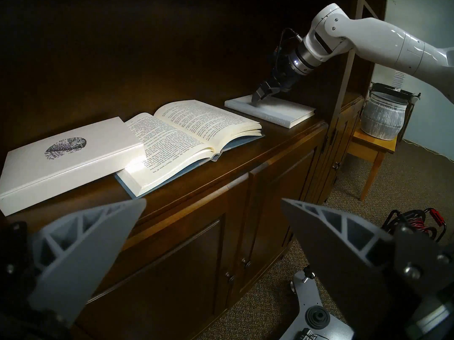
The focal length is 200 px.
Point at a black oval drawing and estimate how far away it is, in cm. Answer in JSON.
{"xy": [71, 144], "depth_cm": 34.2}
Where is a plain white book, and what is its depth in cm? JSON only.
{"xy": [50, 166], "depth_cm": 28.5}
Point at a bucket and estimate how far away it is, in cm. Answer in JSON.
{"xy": [384, 113], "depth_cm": 116.8}
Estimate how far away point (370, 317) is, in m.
0.045
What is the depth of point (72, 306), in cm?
5.8
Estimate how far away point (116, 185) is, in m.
0.313
